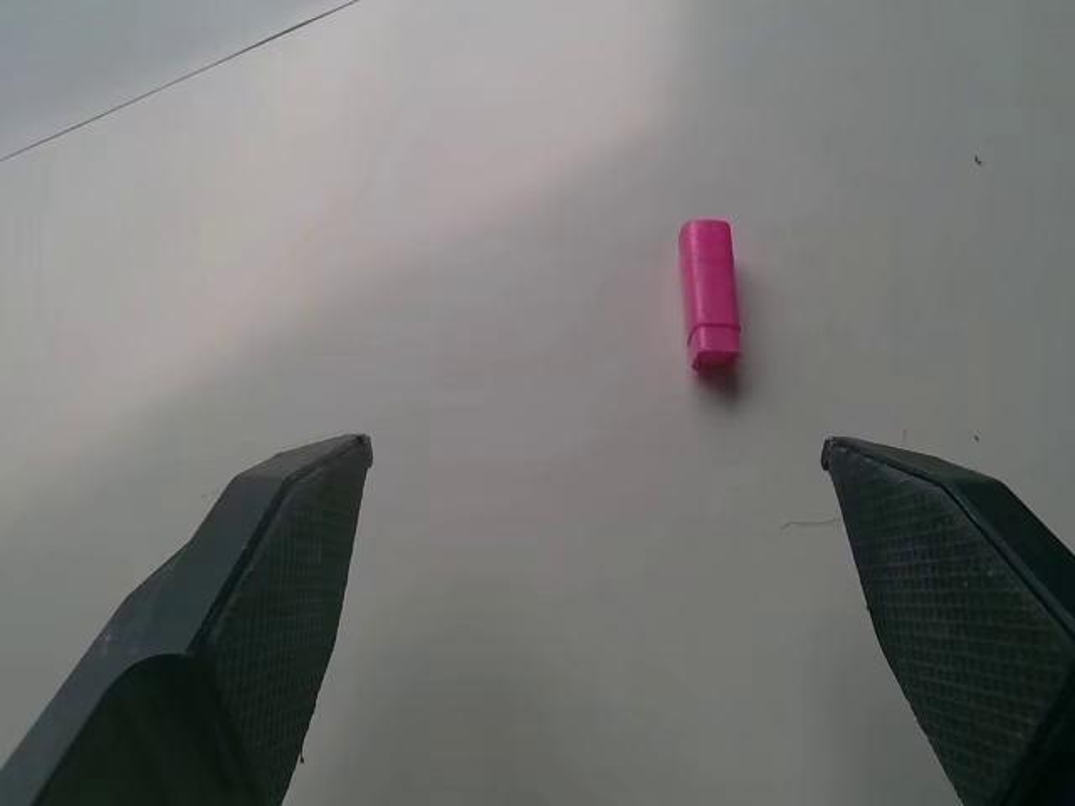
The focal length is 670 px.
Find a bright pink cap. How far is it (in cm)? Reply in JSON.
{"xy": [707, 261], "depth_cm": 13.8}
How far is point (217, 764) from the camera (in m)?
0.06
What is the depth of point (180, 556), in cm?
6.3
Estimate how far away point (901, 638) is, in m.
0.08
